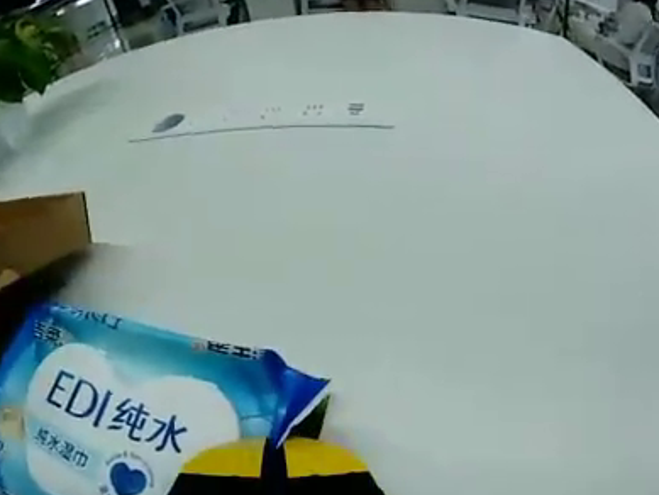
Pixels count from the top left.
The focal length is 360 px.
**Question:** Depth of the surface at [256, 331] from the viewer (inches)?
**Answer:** About 6.9 inches from the camera.

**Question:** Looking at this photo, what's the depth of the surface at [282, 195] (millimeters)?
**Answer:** Looks like 247 millimeters.

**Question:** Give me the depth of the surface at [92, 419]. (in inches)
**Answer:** Looks like 4.2 inches.

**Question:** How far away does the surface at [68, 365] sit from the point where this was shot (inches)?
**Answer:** The depth is 4.9 inches.

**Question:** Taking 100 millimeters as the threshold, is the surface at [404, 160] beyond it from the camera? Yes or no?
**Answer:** yes

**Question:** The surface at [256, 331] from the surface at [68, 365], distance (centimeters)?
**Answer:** Roughly 9.6 centimeters.

